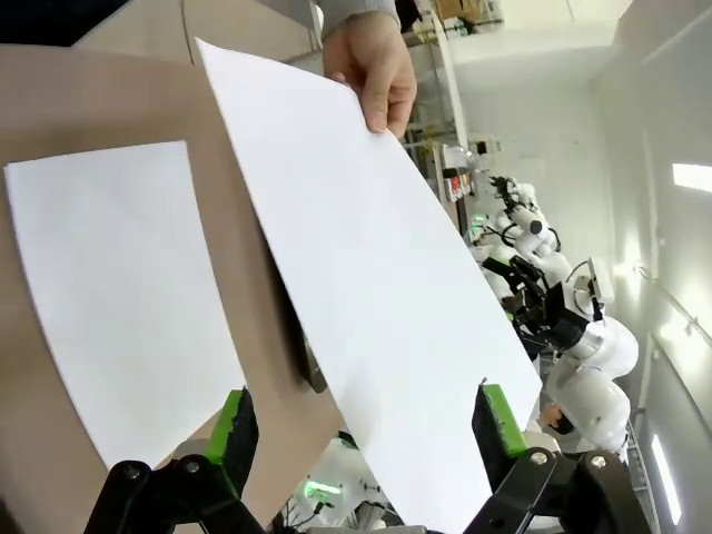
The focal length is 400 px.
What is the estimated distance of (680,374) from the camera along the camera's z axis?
98.75 inches

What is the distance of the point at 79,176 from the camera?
0.277 meters

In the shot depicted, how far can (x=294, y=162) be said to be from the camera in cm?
20.6

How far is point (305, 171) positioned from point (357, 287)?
6.8 centimetres

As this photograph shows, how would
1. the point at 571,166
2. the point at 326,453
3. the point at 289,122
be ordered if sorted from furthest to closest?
the point at 571,166, the point at 326,453, the point at 289,122

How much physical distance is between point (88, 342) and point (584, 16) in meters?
4.819

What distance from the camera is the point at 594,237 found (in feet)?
14.268

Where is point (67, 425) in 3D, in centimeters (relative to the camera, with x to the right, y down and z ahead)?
(-22.9, 12.4, 24.5)

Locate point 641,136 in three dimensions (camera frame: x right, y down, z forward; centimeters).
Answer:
(273.5, -127.2, 298.9)

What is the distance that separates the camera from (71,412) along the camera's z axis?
0.828 ft

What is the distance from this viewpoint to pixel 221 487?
85 millimetres

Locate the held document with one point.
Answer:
(367, 289)

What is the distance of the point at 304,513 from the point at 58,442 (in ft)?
2.150

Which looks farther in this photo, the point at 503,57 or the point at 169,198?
the point at 503,57

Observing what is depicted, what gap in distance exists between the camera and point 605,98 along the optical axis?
3.692 metres

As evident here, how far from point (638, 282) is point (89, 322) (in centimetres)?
468.2

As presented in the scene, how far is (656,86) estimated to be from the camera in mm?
2373

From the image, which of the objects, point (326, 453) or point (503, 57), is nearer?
point (326, 453)
